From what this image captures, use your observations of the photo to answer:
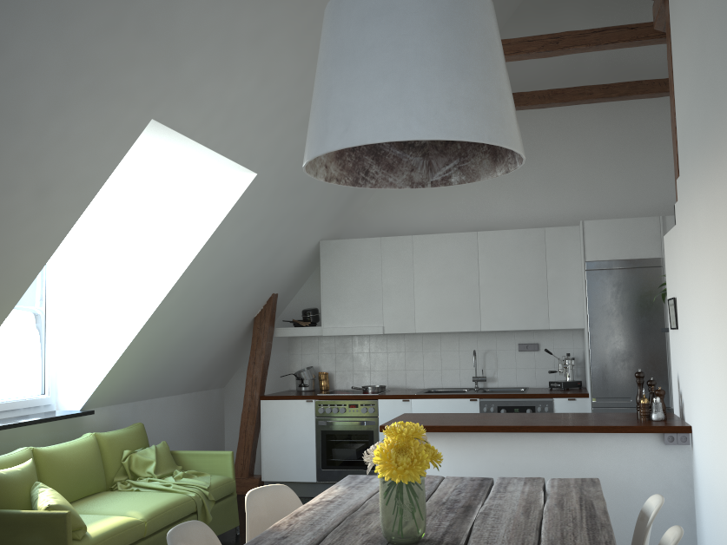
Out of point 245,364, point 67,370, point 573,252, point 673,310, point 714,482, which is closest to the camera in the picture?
point 714,482

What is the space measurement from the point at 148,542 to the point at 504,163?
10.5 feet

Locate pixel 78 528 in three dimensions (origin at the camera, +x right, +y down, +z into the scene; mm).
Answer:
(-1466, 1321, 3978)

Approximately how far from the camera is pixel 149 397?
6518 millimetres

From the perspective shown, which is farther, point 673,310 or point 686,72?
point 673,310

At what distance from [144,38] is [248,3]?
2.28 ft

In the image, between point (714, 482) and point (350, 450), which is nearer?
point (714, 482)

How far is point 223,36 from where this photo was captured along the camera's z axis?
13.3 feet

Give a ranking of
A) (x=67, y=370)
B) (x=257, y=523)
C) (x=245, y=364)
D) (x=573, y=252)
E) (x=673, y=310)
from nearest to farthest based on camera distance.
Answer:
(x=257, y=523) < (x=673, y=310) < (x=67, y=370) < (x=573, y=252) < (x=245, y=364)

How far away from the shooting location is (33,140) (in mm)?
3428

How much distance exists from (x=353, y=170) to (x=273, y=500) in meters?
1.48

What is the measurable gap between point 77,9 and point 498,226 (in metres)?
4.97

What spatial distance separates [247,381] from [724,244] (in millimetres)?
5070

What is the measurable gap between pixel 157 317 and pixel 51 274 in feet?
2.78

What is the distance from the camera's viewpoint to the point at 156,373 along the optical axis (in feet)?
20.7

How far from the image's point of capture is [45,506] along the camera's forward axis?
3.85 metres

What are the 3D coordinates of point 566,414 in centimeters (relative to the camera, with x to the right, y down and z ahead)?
(126, 88, 476)

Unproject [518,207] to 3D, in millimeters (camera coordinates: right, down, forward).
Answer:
(1492, -621, 7376)

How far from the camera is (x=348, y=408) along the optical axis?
6877mm

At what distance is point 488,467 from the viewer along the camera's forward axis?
4305mm

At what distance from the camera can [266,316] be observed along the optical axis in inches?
287

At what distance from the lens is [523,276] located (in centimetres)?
686

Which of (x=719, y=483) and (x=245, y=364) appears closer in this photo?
(x=719, y=483)
